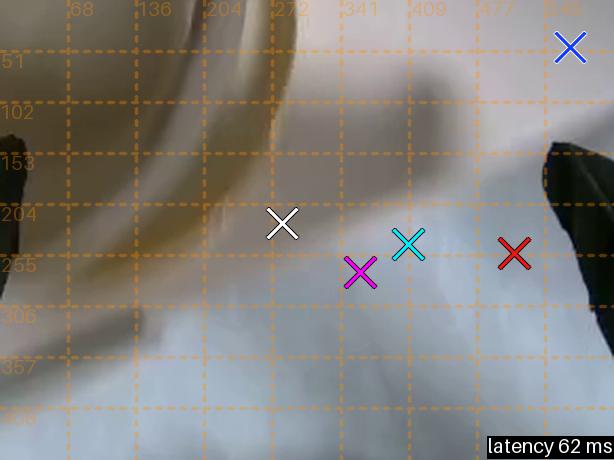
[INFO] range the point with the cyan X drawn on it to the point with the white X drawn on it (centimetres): 42
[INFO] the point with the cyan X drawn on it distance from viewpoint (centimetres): 63
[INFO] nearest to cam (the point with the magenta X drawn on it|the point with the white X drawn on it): point with the white X drawn on it
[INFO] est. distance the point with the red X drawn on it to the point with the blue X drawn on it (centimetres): 43
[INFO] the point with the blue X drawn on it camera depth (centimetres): 20
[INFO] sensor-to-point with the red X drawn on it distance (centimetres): 61
